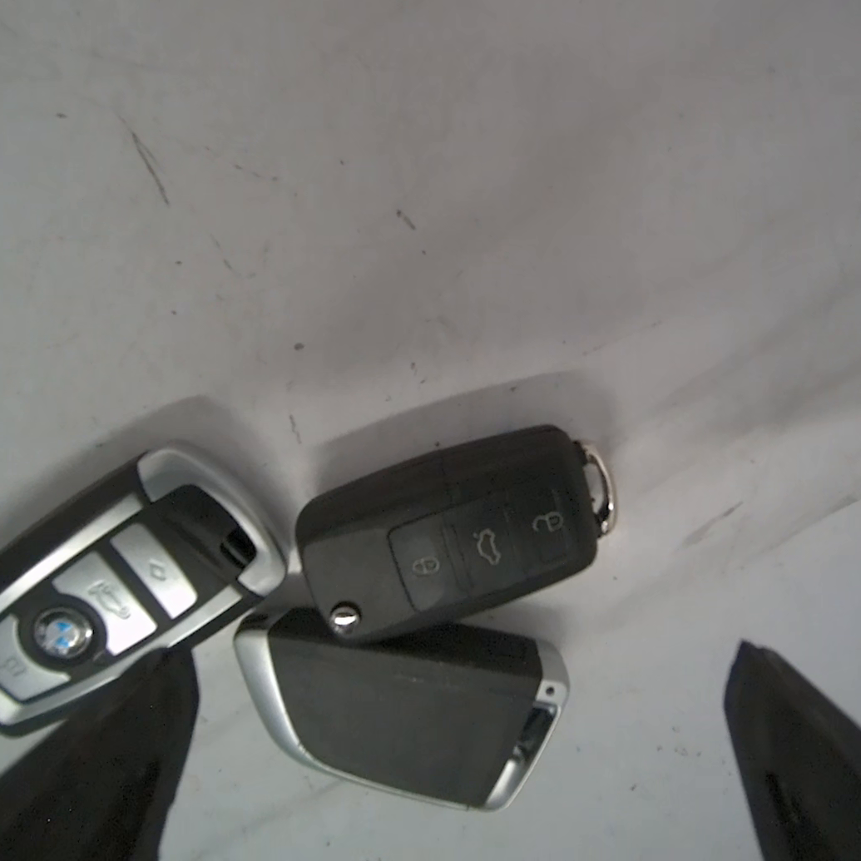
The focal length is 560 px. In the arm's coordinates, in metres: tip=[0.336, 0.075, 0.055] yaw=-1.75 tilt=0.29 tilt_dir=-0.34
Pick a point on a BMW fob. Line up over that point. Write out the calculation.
BMW fob: at (424, 717)
Spot straight below the gripper: (460, 594)
Offset right in the picture ≈ -0.009 m
Offset up in the picture ≈ -0.031 m
Picture right, in the arm's axes = (cos(yaw), sin(yaw)) = (cos(-1.75), sin(-1.75)) = (-0.178, -0.984)
Picture up, in the arm's axes = (-sin(yaw), cos(yaw)) = (0.984, -0.178)
Move = offset right × picture right + offset up × picture up = -0.009 × (-0.178, -0.984) + (-0.031) × (0.984, -0.178) = (-0.029, 0.014) m
Target = tip + move = (0.336, 0.075) + (-0.029, 0.014) = (0.307, 0.089) m
Length of the move = √((-0.029)² + 0.014²) = 0.032 m
Lined up before the move (within 0.02 m)? 0.032 ≥ 0.02, so no
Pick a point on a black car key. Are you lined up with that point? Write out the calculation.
Black car key: at (474, 522)
Spot straight below the gripper: (460, 594)
Offset right in the picture ≈ 0.002 m
Offset up in the picture ≈ 0.015 m
Picture right, in the arm's axes = (cos(yaw), sin(yaw)) = (cos(-1.75), sin(-1.75)) = (-0.178, -0.984)
Picture up, in the arm's axes = (-sin(yaw), cos(yaw)) = (0.984, -0.178)
Move = offset right × picture right + offset up × picture up = 0.002 × (-0.178, -0.984) + 0.015 × (0.984, -0.178) = (0.014, -0.005) m
Target = tip + move = (0.336, 0.075) + (0.014, -0.005) = (0.350, 0.070) m
Length of the move = √(0.014² + (-0.005)²) = 0.015 m
Lined up (within 0.02 m)? 0.015 < 0.02, so yes
